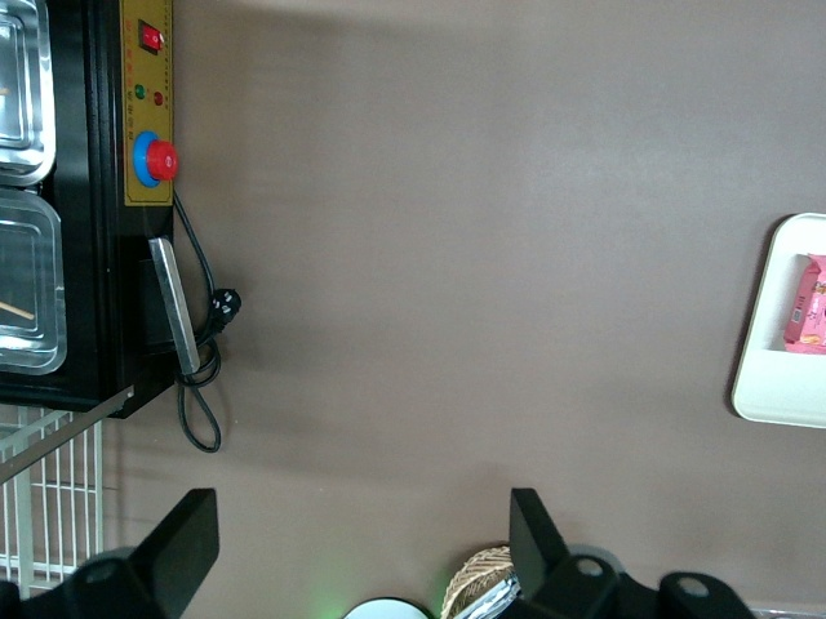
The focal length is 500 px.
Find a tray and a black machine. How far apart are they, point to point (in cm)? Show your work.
Tray: at (776, 387), depth ≈ 61.5 cm
Black machine: at (90, 194), depth ≈ 46.7 cm
Difference in the image plane ≈ 77.8 cm
Depth difference = 61.5 - 46.7 = 14.8 cm
Total distance = √(difference in the image plane² + depth difference²) = √(77.8² + 14.8²) = 79.2 cm
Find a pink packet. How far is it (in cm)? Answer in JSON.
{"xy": [805, 304], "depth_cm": 56.6}
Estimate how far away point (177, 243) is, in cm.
61.6
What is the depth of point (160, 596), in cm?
10.4
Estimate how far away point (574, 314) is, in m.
0.612
